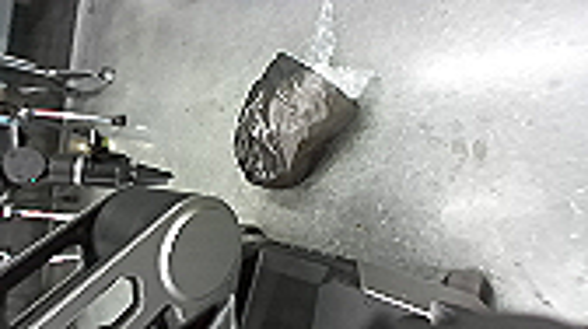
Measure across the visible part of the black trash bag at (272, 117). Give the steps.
Physical span ~ 23.0 cm
Edges: (247, 98), (319, 154)
Span in pixels = sqrt((319 - 247)**2 + (154 - 98)**2) = 91 px
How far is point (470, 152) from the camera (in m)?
0.666
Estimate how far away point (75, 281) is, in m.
0.304
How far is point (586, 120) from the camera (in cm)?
55.6
